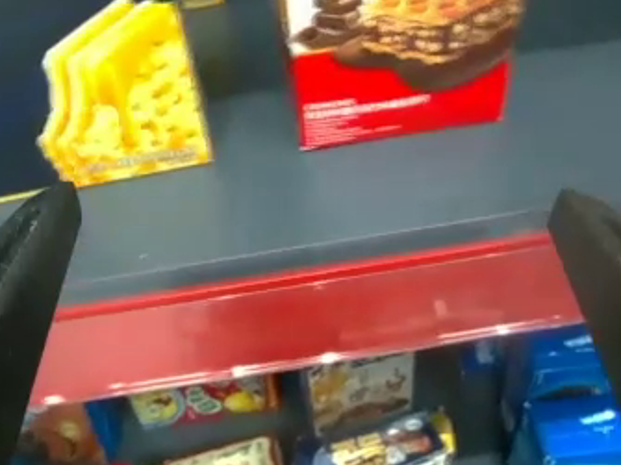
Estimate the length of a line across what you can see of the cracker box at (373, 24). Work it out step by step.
Physical span ≈ 10.0 cm
Edge pixels: (282, 24), (518, 24)
Apparent span = 518 − 282 = 236 px
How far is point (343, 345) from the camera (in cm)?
25.1
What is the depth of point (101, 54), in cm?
24.4
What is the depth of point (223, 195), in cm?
27.3
